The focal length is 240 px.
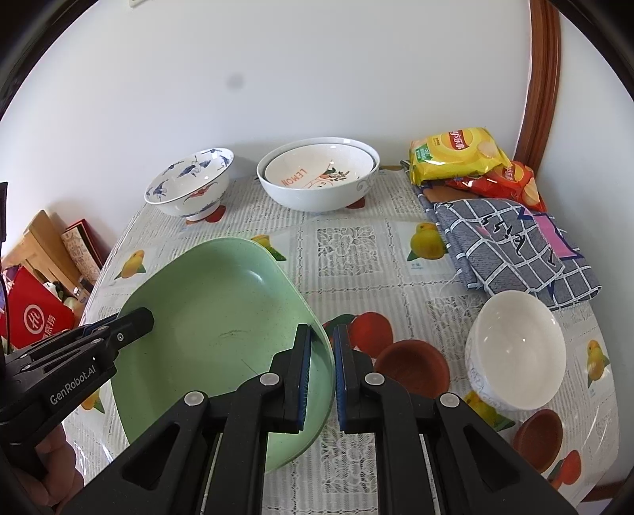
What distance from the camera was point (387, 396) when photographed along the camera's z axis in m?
0.067

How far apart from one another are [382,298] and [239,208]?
0.953 ft

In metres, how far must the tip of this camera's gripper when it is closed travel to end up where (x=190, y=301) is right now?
0.101

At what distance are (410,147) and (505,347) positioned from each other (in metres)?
0.382

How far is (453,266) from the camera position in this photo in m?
0.291

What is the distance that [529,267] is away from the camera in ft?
0.793

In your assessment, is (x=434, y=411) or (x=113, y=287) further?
(x=113, y=287)

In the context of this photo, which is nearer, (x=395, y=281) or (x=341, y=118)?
(x=395, y=281)

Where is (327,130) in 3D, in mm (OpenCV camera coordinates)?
(10, -275, 424)

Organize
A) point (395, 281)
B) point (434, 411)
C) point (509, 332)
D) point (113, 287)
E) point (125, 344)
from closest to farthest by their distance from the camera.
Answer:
point (434, 411) → point (125, 344) → point (509, 332) → point (395, 281) → point (113, 287)

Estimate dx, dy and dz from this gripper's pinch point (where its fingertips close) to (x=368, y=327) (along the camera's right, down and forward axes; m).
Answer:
(0.048, 0.024, 0.122)

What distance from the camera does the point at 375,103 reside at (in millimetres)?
382

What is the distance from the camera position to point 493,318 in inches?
7.56

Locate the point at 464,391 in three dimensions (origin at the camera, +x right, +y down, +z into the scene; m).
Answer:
(0.144, 0.122, 0.194)

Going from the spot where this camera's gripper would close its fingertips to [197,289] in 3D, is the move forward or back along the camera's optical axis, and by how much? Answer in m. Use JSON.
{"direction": "forward", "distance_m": 0.028}

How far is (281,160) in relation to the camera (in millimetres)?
406

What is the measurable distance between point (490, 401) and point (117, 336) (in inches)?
11.11

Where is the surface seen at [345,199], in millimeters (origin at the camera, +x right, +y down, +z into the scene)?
(32, -99, 329)

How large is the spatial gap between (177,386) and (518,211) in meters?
0.456

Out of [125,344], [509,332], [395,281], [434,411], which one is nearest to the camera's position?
[434,411]

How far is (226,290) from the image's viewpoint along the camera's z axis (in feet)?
0.523

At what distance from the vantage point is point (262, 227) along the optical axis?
36.2 cm

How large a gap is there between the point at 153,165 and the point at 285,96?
337mm

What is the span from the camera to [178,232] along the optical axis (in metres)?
0.384

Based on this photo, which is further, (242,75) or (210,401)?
(242,75)

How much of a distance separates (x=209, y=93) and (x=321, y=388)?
1.651 feet

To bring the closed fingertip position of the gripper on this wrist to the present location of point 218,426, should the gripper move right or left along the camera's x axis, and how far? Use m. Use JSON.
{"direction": "left", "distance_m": 0.034}
